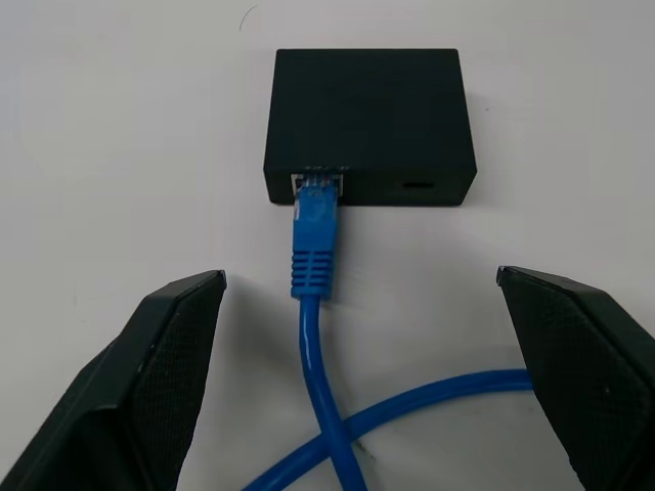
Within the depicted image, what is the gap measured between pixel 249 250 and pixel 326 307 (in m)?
0.028

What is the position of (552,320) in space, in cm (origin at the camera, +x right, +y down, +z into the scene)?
(4.4, 1.4, 7.6)

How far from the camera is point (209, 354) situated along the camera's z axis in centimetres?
8.6

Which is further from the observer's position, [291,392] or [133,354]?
[291,392]

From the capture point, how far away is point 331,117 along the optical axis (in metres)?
0.113

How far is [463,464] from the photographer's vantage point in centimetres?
9.4

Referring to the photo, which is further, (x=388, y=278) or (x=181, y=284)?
(x=388, y=278)

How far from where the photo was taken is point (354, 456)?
0.088 m

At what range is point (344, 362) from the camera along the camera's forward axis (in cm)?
10.3

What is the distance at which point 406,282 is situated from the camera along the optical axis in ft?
0.366

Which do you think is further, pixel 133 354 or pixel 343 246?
pixel 343 246

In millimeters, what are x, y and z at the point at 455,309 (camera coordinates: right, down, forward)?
(36, 17, 107)

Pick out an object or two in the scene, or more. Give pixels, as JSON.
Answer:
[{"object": "blue Ethernet cable", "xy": [315, 232]}]

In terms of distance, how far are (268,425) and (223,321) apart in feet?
0.094

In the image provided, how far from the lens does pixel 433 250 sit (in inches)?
4.54

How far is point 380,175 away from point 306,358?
0.051 metres

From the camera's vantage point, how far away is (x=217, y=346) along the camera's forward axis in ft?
0.341
